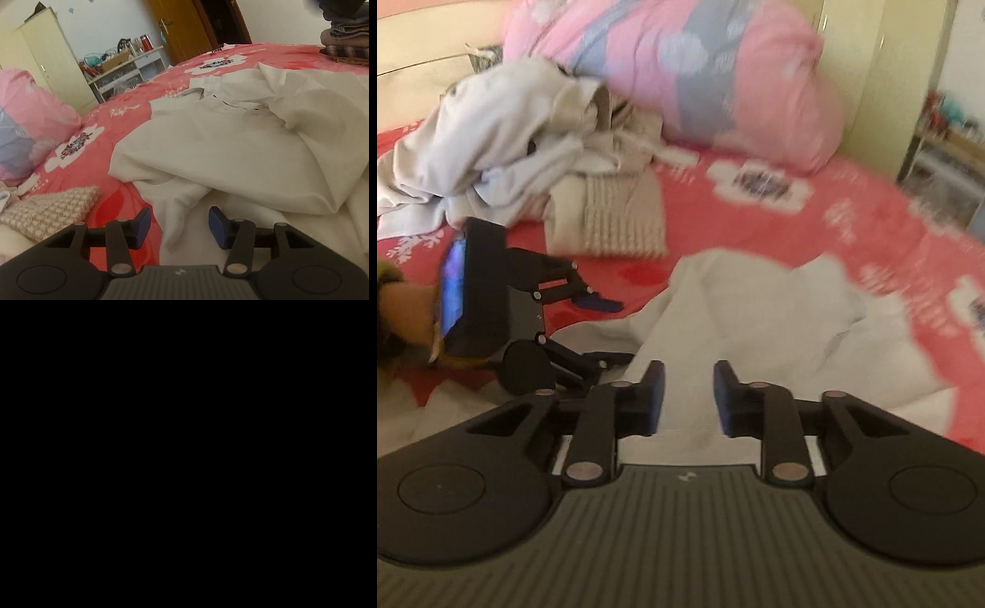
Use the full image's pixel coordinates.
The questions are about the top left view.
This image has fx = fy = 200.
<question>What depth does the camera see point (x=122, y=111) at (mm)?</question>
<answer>574 millimetres</answer>
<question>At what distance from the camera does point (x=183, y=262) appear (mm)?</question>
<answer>114 millimetres</answer>
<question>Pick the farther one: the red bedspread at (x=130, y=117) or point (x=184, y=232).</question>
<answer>the red bedspread at (x=130, y=117)</answer>
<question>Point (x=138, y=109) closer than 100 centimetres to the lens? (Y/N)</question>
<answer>Y</answer>
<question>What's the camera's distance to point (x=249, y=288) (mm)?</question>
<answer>48 millimetres</answer>
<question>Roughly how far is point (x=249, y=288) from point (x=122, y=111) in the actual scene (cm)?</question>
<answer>59.0 centimetres</answer>
